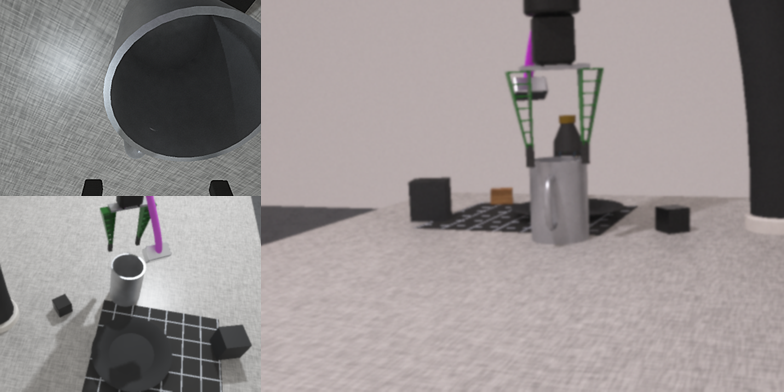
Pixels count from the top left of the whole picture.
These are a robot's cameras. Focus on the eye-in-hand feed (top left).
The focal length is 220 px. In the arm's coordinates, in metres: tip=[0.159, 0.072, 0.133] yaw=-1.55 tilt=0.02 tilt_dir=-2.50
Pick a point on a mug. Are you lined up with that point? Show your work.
Mug: pixel (190, 75)
Spot straight below the gripper: (148, 89)
Offset right in the image ≈ 0.033 m
Offset up in the image ≈ 0.029 m
Image right, in the arm's axes = (cos(yaw), sin(yaw)) = (cos(-1.55), sin(-1.55)) = (0.021, -1.000)
Image up, in the arm's axes = (-sin(yaw), cos(yaw)) = (1.000, 0.021)
Move = offset right × image right + offset up × image up = 0.033 × (0.021, -1.000) + 0.029 × (1.000, 0.021) = (0.030, -0.032) m
Target = tip + move = (0.159, 0.072) + (0.030, -0.032) = (0.189, 0.040) m
Length of the move = √(0.030² + (-0.032)²) = 0.044 m
Lined up (within 0.02 m)? 0.044 ≥ 0.02, so no
